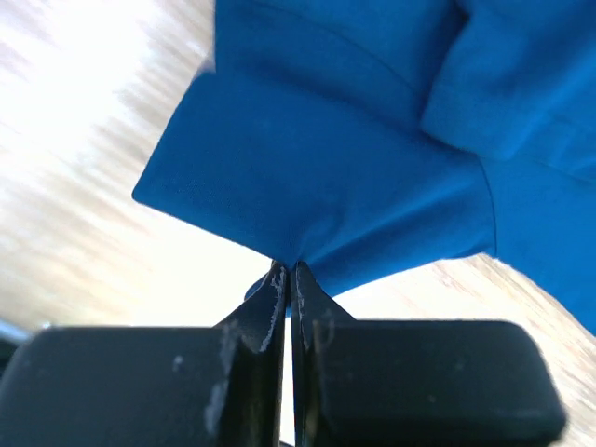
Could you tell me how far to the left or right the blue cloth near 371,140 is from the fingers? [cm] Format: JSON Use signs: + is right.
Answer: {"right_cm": 4.3}
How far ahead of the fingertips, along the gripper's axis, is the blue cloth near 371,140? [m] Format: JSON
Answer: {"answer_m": 0.078}
